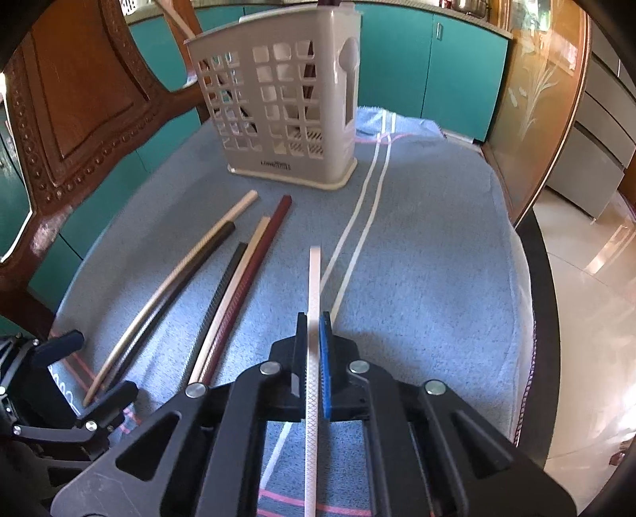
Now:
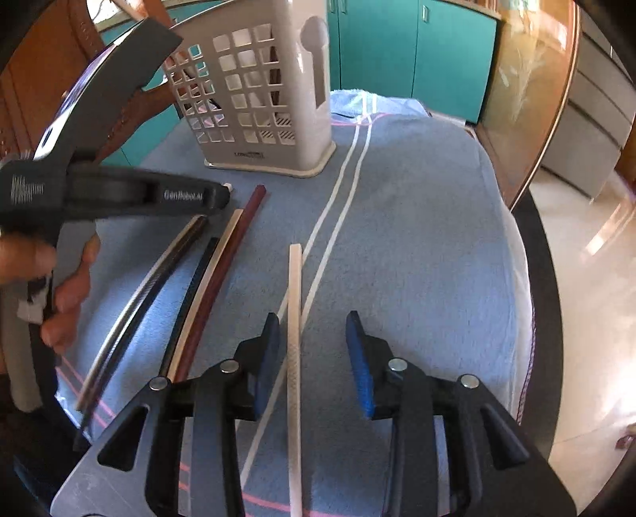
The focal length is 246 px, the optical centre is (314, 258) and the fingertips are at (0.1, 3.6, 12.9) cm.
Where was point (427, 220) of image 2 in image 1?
[442, 238]
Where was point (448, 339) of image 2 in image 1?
[460, 347]
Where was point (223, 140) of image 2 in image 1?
[251, 148]
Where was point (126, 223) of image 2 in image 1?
[147, 224]
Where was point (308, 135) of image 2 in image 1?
[336, 151]
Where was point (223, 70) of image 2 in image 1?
[260, 81]
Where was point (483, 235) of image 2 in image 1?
[492, 253]
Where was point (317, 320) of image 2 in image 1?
[343, 325]
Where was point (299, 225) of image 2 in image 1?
[325, 236]
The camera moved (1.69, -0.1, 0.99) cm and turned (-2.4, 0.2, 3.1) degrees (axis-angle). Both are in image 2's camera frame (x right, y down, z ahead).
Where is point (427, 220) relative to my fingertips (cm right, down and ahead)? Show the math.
Match in image 1: (442, 238)
Lens distortion: too large to triangulate
Estimated depth: about 15.5 cm
Right of the camera: about 7.7 cm
Down from the camera: about -2.6 cm
From the fingertips = (right, down, depth) - fingertips = (7.7, -2.6, 15.5) - (0.1, 3.6, 12.9) = (7.6, -6.2, 2.6) cm
Would the fingertips close on that exact spot? no
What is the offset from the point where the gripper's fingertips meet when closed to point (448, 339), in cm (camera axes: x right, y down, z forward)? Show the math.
Match in image 1: (460, 347)
Lens distortion: too large to triangulate
Estimated depth: about 11.2 cm
Right of the camera: about 7.2 cm
Down from the camera: about 4.3 cm
From the fingertips = (right, down, depth) - fingertips = (7.2, 4.3, 11.2) - (0.1, 3.6, 12.9) = (7.1, 0.7, -1.7) cm
Would the fingertips close on that exact spot? no
